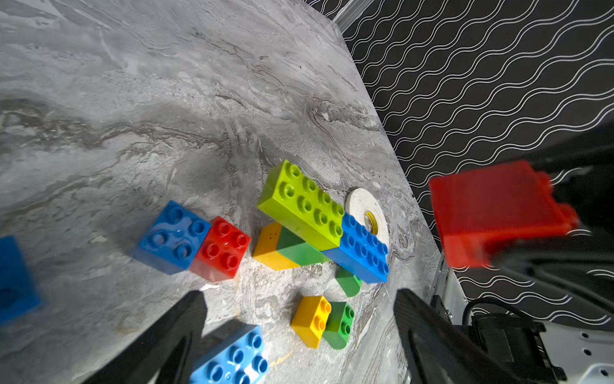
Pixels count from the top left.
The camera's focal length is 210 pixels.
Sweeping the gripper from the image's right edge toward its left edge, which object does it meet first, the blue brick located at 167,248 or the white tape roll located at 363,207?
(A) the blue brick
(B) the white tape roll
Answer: B
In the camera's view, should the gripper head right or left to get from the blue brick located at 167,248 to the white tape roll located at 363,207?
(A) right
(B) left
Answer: A
